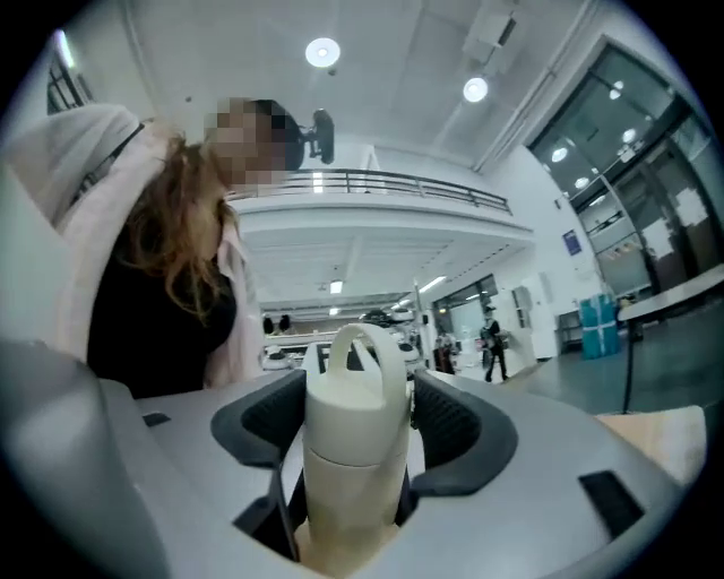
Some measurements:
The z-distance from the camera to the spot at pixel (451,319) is 5.43 meters.
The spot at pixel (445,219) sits 2.20 meters from the camera.
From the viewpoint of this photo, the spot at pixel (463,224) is 2.25 meters away.
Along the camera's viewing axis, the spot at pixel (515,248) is 3.09 meters out.
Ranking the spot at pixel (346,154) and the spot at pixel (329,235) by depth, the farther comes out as the spot at pixel (346,154).
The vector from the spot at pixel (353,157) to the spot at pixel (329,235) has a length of 2.57 meters.
